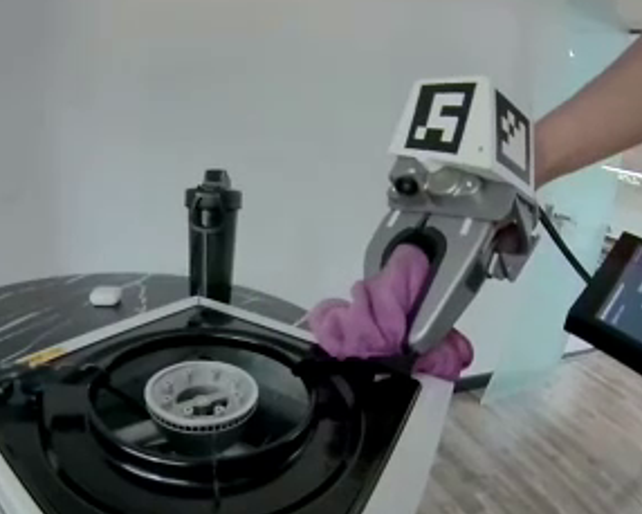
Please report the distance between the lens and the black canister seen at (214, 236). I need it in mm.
Approx. 510 mm.

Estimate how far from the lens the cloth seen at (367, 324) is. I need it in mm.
Approx. 227 mm.

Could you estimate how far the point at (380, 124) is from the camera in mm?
Approx. 1182 mm.

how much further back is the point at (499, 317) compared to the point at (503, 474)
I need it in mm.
Approx. 598 mm.

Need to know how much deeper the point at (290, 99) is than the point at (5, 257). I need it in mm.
Approx. 316 mm.

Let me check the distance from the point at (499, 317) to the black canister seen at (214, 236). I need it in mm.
Approx. 1775 mm.

